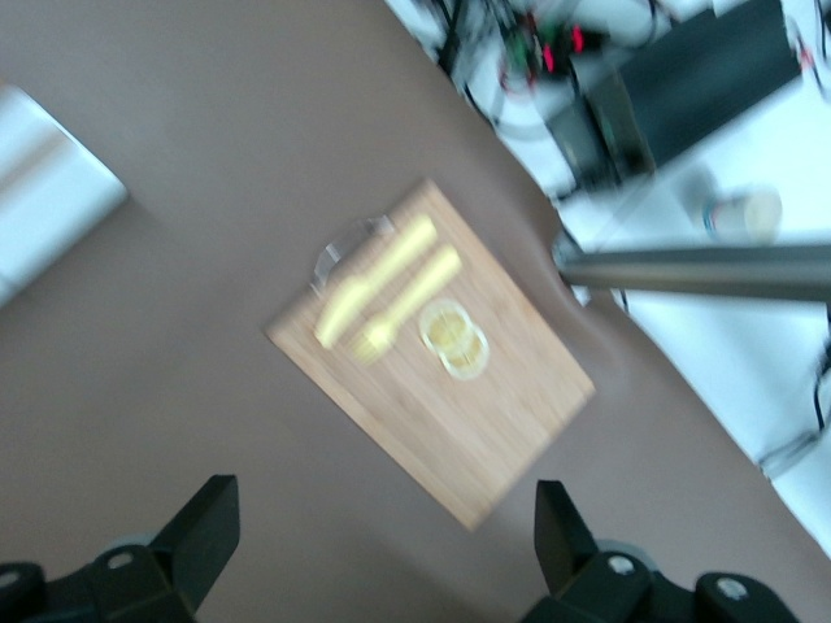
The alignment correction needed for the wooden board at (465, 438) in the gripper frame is 0.063 metres to the right and 0.117 metres down.
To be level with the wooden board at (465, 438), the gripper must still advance 0.419 metres.
